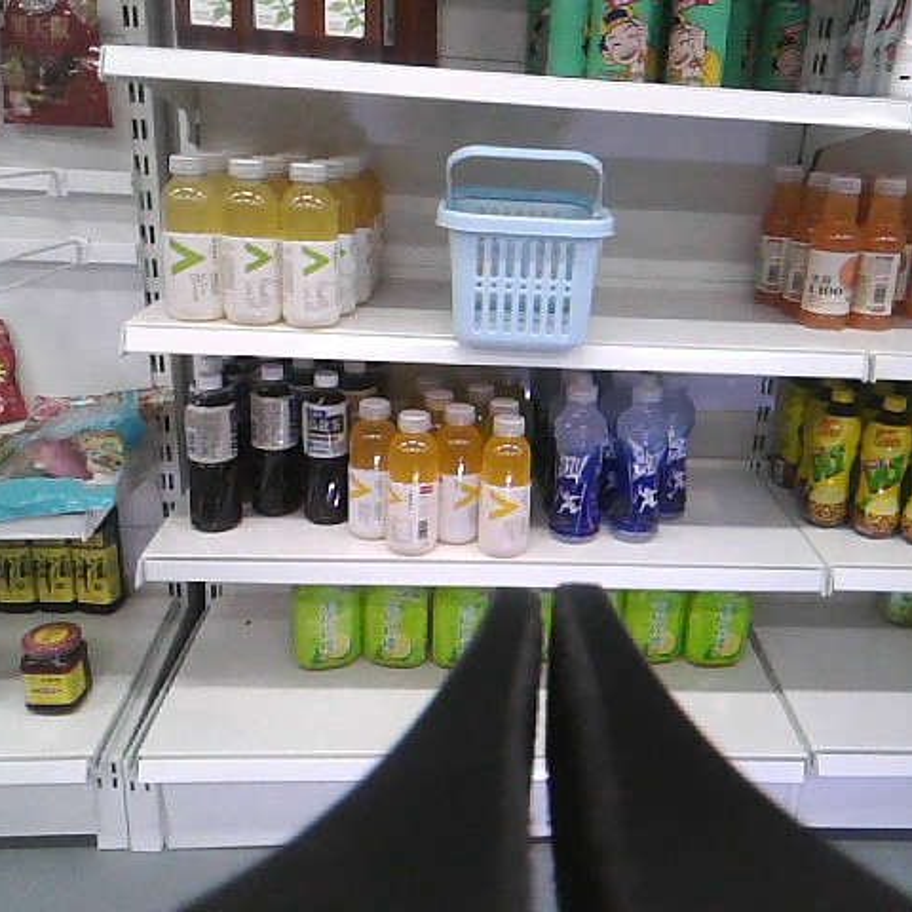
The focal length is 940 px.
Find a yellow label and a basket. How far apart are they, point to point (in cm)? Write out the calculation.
Yellow label: pixel (46, 688), depth ≈ 122.1 cm
Basket: pixel (523, 246), depth ≈ 101.5 cm
Difference in the image plane ≈ 81.9 cm
Depth difference = 122.1 - 101.5 = 20.6 cm
Distance = sqrt(difference in the image plane^2 + depth difference^2) = sqrt(81.9^2 + 20.6^2) = 84.5 cm
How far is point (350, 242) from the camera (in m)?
1.13
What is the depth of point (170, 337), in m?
1.06
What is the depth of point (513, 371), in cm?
131.7
